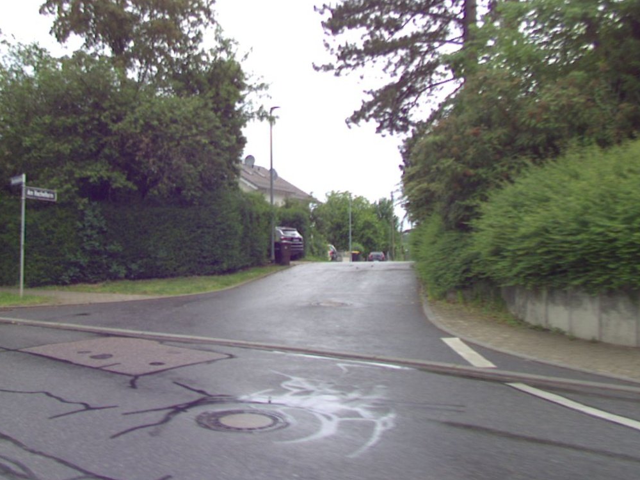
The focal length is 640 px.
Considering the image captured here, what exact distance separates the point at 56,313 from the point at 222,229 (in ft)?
26.8

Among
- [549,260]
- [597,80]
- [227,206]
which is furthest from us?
[227,206]

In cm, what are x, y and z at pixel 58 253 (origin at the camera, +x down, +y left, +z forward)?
(38, 734, 1700)

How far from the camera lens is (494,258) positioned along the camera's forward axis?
1241 cm

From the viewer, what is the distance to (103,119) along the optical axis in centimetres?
1743

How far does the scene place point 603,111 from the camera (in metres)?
12.7

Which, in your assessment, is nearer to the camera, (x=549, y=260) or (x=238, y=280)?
(x=549, y=260)

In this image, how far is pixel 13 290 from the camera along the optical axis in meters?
16.9

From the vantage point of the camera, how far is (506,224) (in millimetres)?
11559

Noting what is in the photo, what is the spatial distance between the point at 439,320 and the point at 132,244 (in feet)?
33.3

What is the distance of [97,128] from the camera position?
58.9ft

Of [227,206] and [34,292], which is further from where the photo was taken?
[227,206]

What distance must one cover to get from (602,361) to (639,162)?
3.56m

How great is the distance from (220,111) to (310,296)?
8850mm

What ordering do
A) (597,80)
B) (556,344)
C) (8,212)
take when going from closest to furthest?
1. (556,344)
2. (597,80)
3. (8,212)

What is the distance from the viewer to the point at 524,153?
13821 mm

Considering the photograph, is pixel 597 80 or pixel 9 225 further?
pixel 9 225

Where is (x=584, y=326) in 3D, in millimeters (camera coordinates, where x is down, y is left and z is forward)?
(1179, -3641, 9876)

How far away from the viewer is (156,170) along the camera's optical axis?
63.9ft

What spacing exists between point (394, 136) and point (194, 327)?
61.6ft

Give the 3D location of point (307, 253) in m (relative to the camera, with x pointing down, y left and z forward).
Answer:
(0.70, 0.73, 33.10)

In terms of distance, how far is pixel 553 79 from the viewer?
46.7 ft

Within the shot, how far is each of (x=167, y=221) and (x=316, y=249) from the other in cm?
1994
